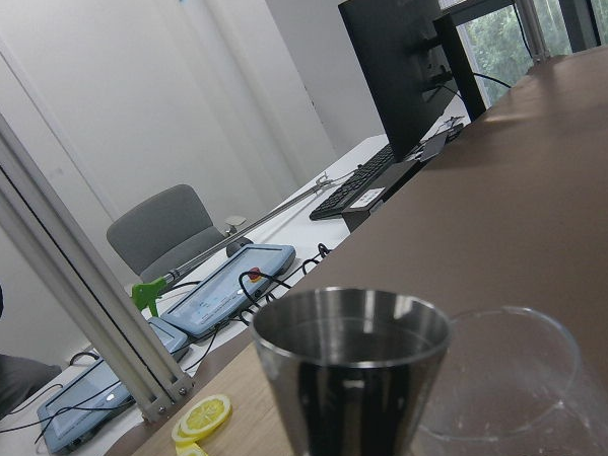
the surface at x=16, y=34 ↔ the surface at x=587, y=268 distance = 99in.
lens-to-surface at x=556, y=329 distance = 6in.
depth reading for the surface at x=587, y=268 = 19in.
